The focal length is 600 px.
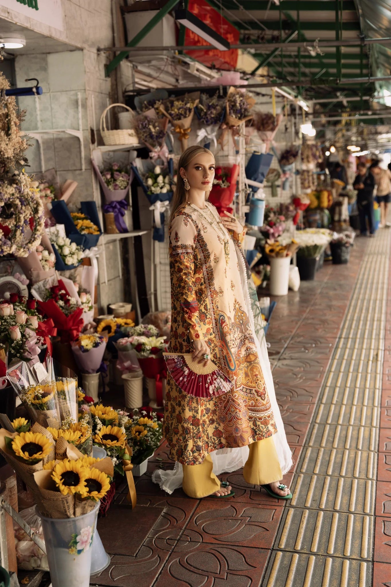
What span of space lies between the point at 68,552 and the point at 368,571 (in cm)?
129

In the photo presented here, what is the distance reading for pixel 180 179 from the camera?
10.2 feet

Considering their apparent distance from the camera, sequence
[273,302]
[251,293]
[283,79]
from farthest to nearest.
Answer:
[283,79]
[273,302]
[251,293]

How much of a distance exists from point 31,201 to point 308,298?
5.77 metres

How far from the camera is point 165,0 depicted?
583cm

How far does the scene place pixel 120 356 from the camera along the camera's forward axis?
16.3 feet

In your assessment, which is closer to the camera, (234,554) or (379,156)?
(234,554)

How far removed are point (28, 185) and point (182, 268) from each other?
109 centimetres

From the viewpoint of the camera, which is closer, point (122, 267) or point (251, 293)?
point (251, 293)

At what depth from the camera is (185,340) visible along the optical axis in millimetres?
3070

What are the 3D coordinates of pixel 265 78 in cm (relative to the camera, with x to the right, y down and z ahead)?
(150, -464, 1299)

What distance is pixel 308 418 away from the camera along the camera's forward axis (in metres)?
4.35

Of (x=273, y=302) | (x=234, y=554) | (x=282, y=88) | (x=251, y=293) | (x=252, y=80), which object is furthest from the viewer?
(x=252, y=80)

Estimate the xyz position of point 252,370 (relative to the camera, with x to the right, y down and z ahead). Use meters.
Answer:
(0.30, 0.41, 3.18)

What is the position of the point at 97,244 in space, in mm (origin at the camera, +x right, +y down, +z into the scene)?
(-902, -446, 5523)

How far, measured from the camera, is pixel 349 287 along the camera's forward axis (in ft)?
30.9

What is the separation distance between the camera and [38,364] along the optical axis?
2996mm

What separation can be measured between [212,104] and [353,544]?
4.07m

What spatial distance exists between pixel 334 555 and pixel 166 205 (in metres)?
3.82

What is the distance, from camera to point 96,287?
5605 mm

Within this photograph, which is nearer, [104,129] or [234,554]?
[234,554]

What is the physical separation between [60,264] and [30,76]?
189cm

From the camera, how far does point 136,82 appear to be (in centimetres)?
662
